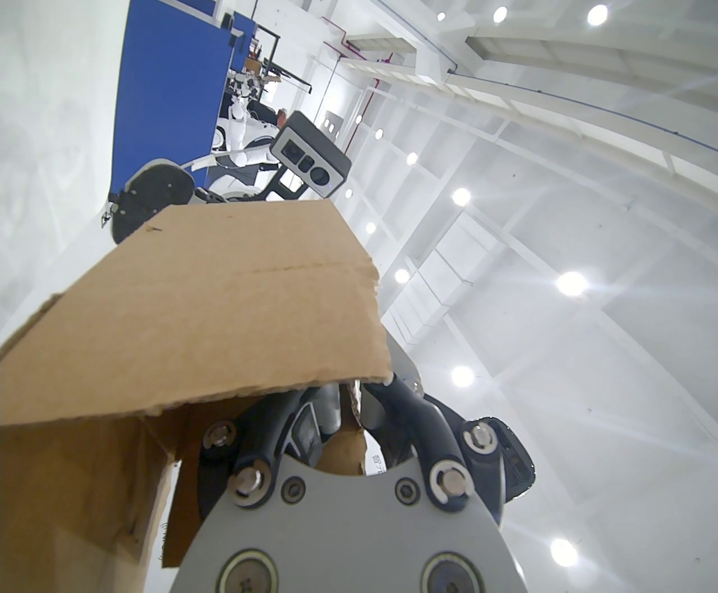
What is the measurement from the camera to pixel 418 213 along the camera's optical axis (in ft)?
24.469

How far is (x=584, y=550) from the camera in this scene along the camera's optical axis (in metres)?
3.550

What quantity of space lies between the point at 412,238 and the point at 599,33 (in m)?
5.035

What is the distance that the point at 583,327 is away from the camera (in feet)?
14.304

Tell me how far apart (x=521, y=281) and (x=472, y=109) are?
168.62 inches

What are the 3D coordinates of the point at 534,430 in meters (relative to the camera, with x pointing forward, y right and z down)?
(4.569, 3.250, 2.227)

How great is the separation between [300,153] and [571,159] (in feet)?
21.711

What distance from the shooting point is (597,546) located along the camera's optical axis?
3443 millimetres

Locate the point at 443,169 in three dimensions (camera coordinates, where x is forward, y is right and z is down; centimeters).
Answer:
(687.7, 244.0, -349.5)

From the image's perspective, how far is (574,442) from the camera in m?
4.069

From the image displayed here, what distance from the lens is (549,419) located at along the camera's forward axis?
4.435 metres

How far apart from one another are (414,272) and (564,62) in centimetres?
514.4

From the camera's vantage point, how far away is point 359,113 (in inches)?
340.01

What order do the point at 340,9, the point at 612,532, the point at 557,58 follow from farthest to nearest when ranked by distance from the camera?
the point at 340,9 > the point at 557,58 > the point at 612,532

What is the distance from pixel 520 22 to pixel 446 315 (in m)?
5.834

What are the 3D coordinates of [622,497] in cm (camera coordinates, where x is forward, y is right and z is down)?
(339.6, 391.6, 276.1)

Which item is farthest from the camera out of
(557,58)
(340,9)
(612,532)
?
(340,9)

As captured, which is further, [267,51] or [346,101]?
[346,101]

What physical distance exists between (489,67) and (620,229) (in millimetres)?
4477

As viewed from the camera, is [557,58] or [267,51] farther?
[557,58]

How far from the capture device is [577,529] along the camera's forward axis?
3.700 meters

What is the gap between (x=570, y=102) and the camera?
3892mm

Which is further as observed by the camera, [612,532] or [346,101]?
[346,101]
